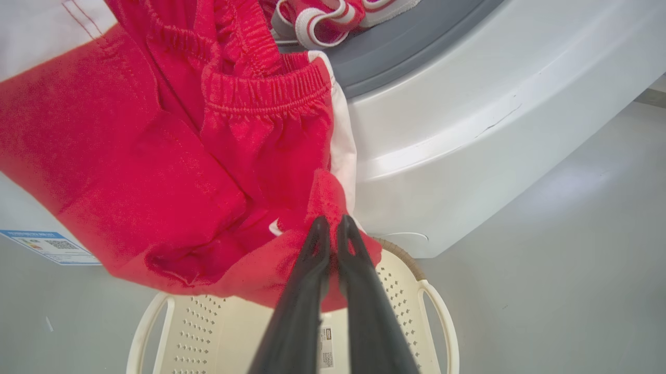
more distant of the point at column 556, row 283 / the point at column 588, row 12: The point at column 556, row 283
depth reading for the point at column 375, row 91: 19.1 centimeters
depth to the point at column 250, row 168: 17.7 centimeters
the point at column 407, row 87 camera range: 18.9 centimeters
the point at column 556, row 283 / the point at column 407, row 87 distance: 59.2 centimeters
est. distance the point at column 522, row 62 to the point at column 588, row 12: 4.4 centimeters
